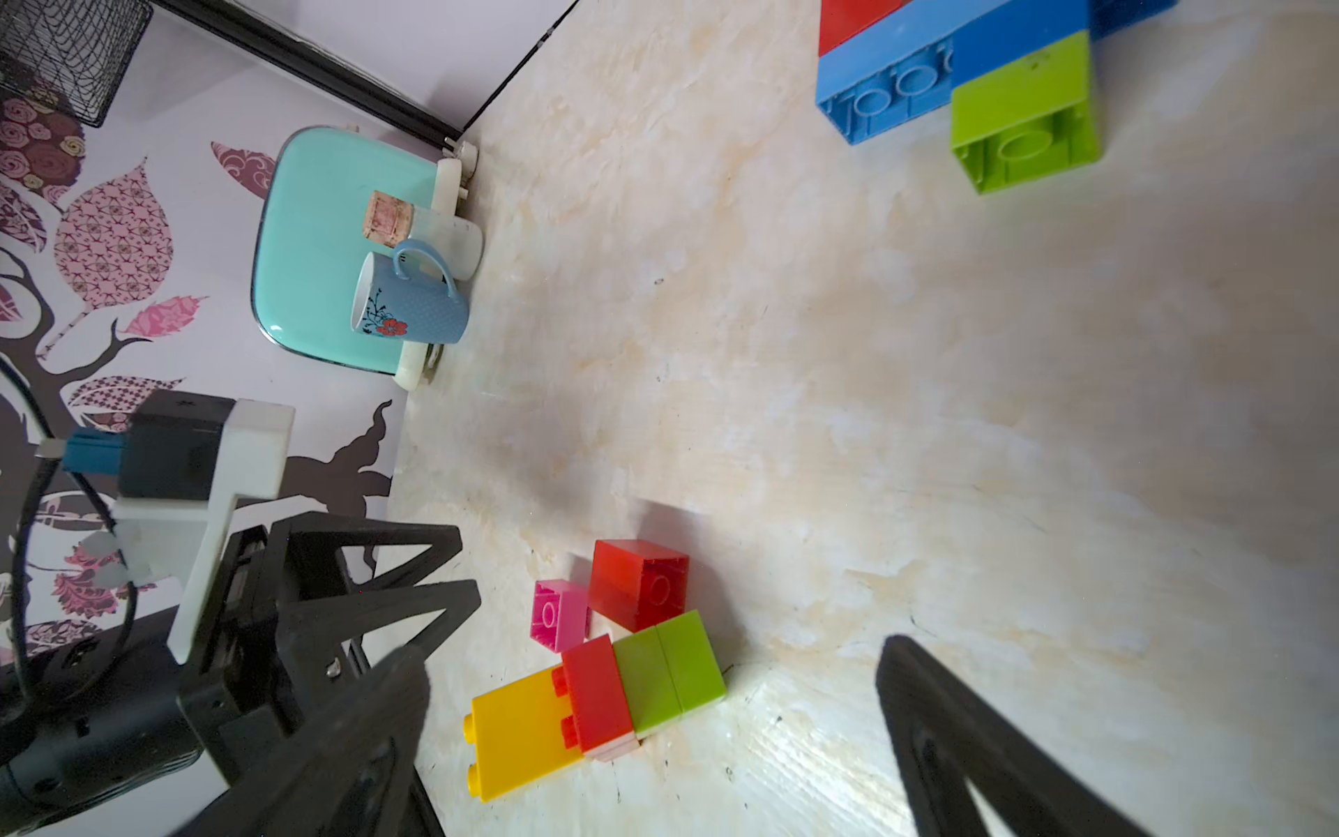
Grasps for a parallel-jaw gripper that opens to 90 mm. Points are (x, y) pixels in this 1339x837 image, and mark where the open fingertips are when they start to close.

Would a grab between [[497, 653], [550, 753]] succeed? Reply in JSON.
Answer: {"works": false, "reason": "finger_hits_object"}

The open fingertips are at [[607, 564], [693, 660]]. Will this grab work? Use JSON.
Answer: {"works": false, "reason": "slips"}

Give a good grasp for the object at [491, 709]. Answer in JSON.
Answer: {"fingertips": [[562, 628], [597, 799]]}

